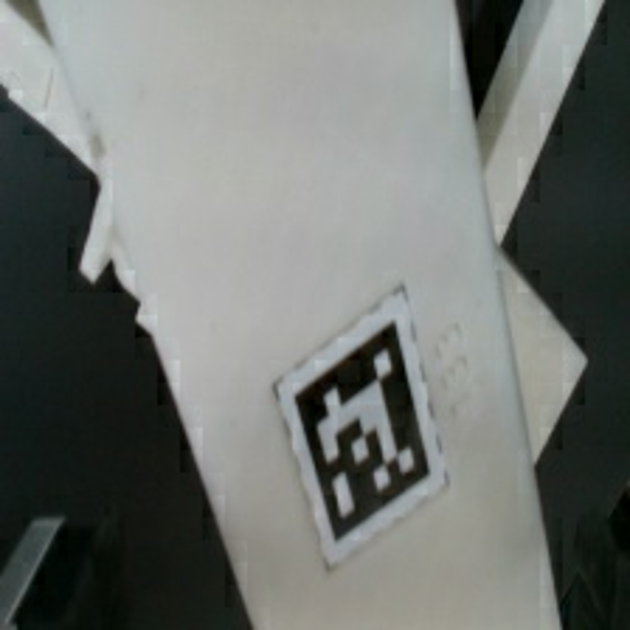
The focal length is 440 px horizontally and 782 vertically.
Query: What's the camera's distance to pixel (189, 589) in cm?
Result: 29.4 cm
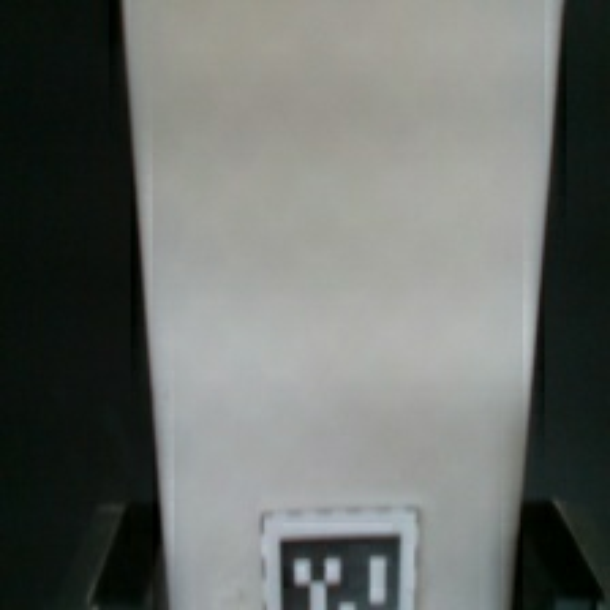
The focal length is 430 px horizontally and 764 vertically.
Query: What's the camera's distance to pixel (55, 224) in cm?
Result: 22.2 cm
